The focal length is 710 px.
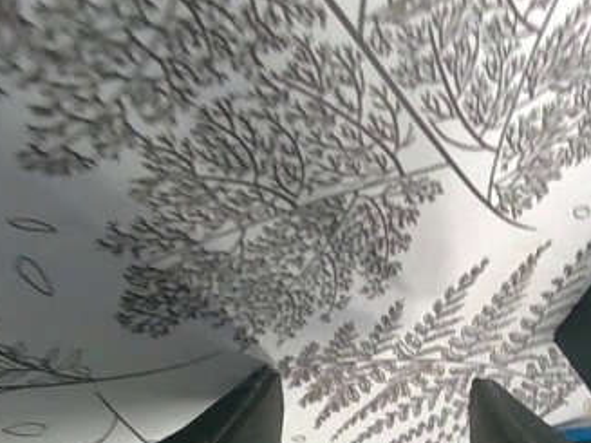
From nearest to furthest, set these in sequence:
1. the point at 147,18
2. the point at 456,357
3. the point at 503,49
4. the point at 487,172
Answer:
the point at 147,18, the point at 503,49, the point at 487,172, the point at 456,357

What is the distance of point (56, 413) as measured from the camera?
127mm

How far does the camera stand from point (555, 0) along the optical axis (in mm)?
104

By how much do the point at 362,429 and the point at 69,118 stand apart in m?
0.13

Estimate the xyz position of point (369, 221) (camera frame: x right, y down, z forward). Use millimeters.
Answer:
(13, 0, 124)

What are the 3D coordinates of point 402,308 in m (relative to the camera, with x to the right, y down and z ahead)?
(0.023, 0.019, 0.150)

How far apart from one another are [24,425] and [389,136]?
0.262ft

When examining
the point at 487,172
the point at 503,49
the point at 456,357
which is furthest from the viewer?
the point at 456,357

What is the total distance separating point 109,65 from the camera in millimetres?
84

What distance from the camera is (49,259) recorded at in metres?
0.10

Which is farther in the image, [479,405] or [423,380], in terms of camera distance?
[423,380]

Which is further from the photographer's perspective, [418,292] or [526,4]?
[418,292]

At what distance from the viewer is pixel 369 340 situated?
0.15 meters

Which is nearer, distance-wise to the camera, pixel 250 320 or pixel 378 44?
pixel 378 44

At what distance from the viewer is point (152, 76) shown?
0.09 meters

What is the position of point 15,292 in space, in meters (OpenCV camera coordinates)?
(-0.039, 0.010, 0.103)

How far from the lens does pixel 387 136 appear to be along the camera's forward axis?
0.362 ft

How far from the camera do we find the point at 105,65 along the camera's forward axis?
8.4 cm

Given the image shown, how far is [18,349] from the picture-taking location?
0.365 feet

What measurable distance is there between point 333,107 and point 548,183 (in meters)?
0.06

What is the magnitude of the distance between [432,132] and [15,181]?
61mm

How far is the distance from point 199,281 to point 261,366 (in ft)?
0.11

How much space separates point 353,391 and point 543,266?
55 mm
